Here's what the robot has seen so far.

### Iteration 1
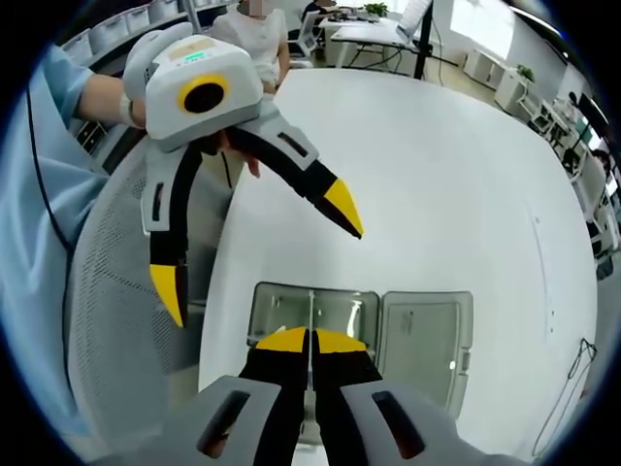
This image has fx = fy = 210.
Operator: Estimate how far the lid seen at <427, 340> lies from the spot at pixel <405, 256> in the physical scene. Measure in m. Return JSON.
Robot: {"estimate_m": 0.104}
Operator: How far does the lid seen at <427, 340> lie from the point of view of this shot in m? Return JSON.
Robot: {"estimate_m": 0.167}
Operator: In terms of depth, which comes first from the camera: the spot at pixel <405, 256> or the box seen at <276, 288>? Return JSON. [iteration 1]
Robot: {"estimate": "box seen at <276, 288>"}

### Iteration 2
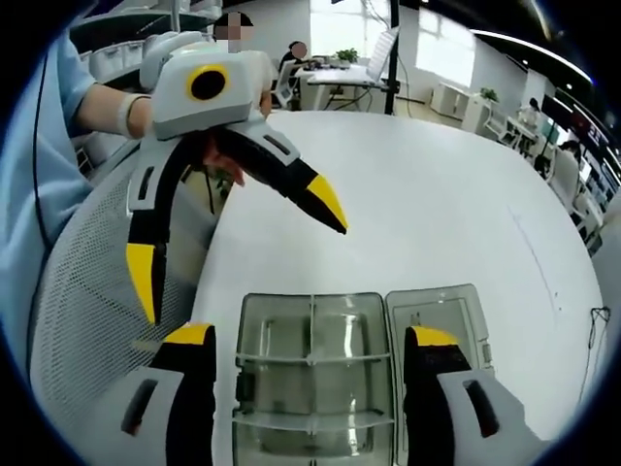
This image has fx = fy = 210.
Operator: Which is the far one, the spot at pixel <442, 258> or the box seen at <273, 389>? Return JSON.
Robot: {"estimate": "spot at pixel <442, 258>"}
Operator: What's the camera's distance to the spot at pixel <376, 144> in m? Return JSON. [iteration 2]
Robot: {"estimate_m": 0.422}
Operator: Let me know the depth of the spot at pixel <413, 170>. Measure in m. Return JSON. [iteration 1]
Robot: {"estimate_m": 0.282}
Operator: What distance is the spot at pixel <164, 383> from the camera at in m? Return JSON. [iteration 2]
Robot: {"estimate_m": 0.066}
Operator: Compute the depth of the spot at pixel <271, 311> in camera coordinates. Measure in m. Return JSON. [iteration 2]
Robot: {"estimate_m": 0.198}
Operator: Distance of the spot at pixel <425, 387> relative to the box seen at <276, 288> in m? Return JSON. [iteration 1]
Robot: {"estimate_m": 0.190}
